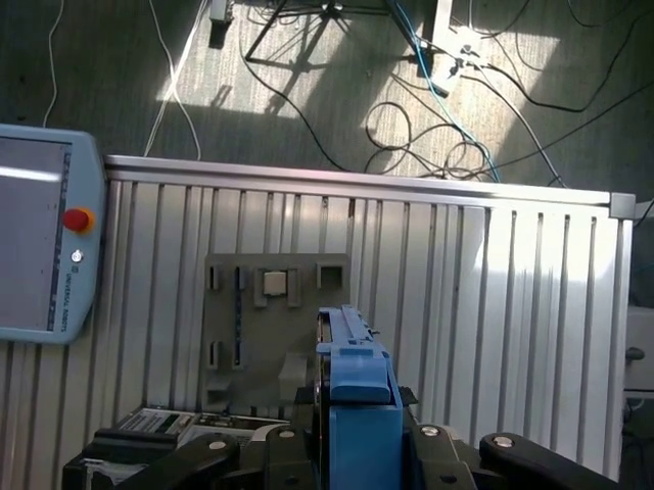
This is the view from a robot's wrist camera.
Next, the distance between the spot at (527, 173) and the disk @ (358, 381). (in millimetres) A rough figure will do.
1550 millimeters.
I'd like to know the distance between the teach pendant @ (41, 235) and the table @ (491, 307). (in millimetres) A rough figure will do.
646 millimeters.
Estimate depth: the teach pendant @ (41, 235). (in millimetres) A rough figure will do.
556 millimeters.
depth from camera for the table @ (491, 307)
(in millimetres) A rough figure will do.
593 millimeters.
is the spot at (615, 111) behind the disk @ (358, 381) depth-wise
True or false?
True.
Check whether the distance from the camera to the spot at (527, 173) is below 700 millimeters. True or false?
False.
